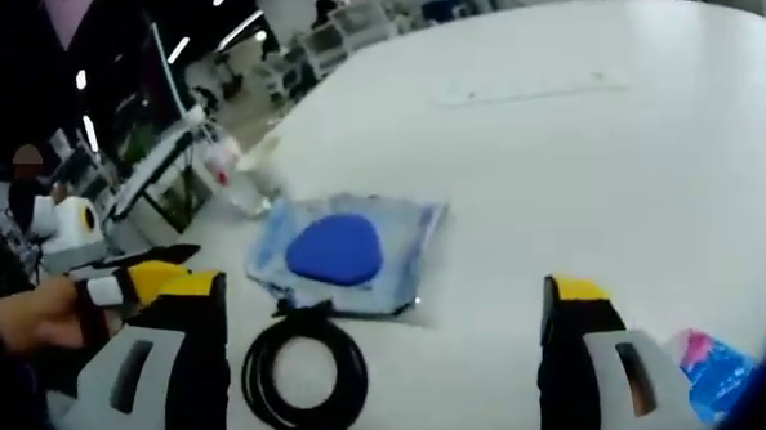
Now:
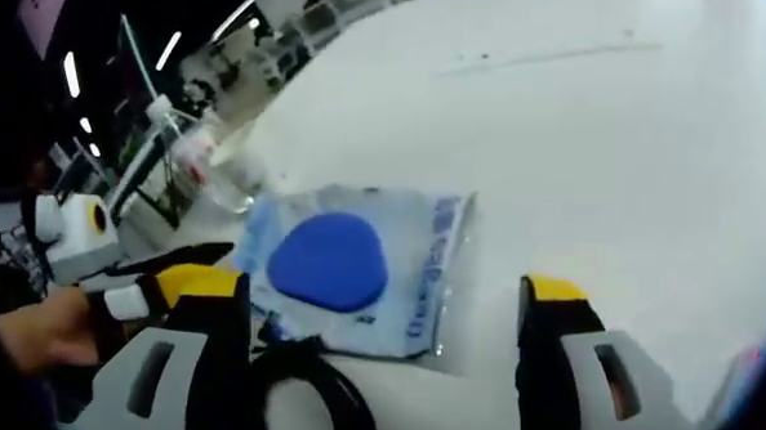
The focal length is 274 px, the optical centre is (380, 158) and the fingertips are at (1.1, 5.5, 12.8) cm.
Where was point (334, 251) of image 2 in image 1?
[342, 242]
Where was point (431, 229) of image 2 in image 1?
[417, 226]
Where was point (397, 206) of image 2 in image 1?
[392, 209]
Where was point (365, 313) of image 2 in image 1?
[364, 285]
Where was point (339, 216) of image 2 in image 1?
[347, 217]
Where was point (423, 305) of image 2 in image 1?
[407, 278]
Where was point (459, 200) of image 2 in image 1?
[438, 206]
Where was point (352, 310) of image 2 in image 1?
[354, 284]
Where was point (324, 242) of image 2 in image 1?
[333, 236]
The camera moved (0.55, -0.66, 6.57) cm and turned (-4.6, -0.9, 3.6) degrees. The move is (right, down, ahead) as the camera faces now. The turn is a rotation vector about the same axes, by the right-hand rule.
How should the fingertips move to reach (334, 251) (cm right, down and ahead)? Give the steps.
Match in image 1: (342, 242)
Lens distortion: small
With the camera's turn undone = (342, 242) rotated by (4.6, 0.9, -3.6) degrees = (352, 220)
Parallax in y = 220 - 251 = -31 px
Pixels from centre = 220 - 158 = 62 px
Depth = (focal length * move down - pixels from centre * move ahead) / parallax = (274 * (-0.66) - 62 * 6.57) / (-31) = (-180.84 - 407.34) / (-31) = -588.18 / (-31) = 19.0 cm
Right of the camera ≈ -3.4 cm
Down from the camera ≈ 6.8 cm
From the fingertips = (right, down, depth) - fingertips = (-3.4, 6.8, 19.0) - (1.1, 5.5, 12.8) = (-4.5, 1.3, 6.2) cm
Between the fingers? no
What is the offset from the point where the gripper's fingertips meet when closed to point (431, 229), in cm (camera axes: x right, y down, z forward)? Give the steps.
Match in image 1: (417, 226)
Lens distortion: small
With the camera's turn undone = (417, 226) rotated by (4.6, 0.9, -3.6) degrees = (424, 201)
Parallax in y = 201 - 229 = -28 px
Pixels from centre = 201 - 158 = 43 px
Depth = (focal length * move down - pixels from centre * move ahead) / parallax = (274 * (-0.66) - 43 * 6.57) / (-28) = (-180.84 - 282.51) / (-28) = -463.35 / (-28) = 16.5 cm
Right of the camera ≈ 3.2 cm
Down from the camera ≈ 4.5 cm
From the fingertips = (right, down, depth) - fingertips = (3.2, 4.5, 16.5) - (1.1, 5.5, 12.8) = (2.1, -1.0, 3.7) cm
Between the fingers? no
